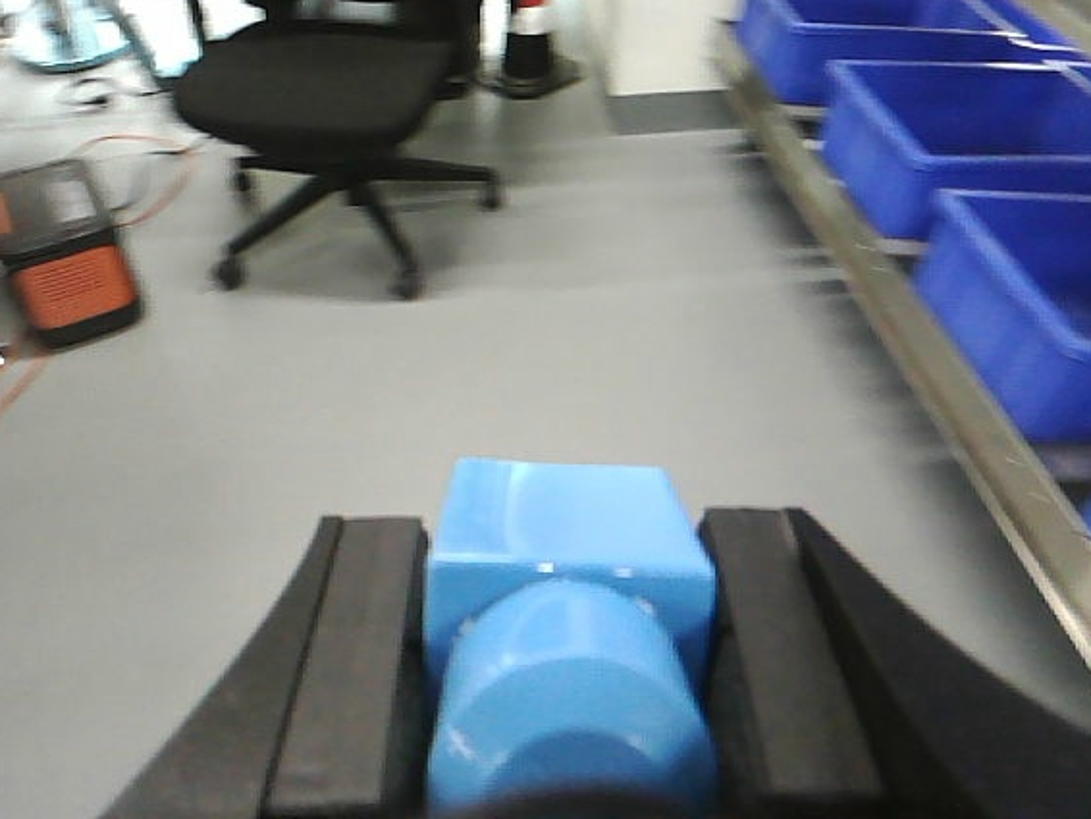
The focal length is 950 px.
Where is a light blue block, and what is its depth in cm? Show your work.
Location: (563, 519)
Opposite edges: (428, 573), (712, 573)
Size in pixels = 712 − 428 = 284 px
Real size ≈ 3.0 cm
Depth = focal length × real size / size in pixels = 950 × 3.0 / 284 = 10.0 cm
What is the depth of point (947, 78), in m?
1.686
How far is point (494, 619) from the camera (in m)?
0.097
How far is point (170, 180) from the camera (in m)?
2.312
